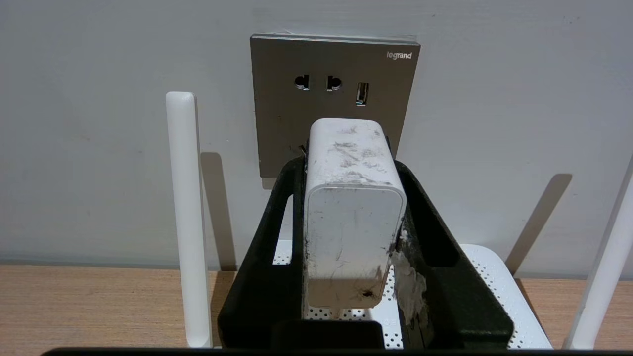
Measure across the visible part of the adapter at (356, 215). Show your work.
Actual size ≈ 3.1 cm
Endpoints: (304, 214), (403, 217)
Size in pixels = √((403 - 304)² + (217 - 214)²) = 99 px
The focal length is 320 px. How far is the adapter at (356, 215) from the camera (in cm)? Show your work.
Depth = focal length × actual size / size in pixels = 320 × 3.1 / 99 = 10.0 cm
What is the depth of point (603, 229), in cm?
25.2
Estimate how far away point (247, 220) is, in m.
0.24
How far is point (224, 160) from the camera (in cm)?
20.8
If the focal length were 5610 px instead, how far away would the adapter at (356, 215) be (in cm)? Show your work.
Depth = focal length × actual size / size in pixels = 5610 × 3.1 / 99 = 175.7 cm
